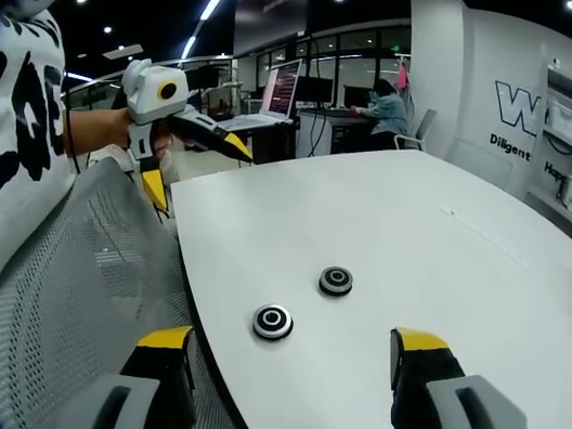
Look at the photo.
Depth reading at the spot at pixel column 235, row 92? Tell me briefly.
Roughly 375.6 centimetres.
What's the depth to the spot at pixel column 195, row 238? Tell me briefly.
Roughly 37.2 centimetres from the viewpoint.
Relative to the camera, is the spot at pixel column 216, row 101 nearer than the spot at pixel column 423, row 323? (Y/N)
N
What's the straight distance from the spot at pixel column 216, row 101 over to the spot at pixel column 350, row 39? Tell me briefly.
My estimate is 265.9 centimetres.
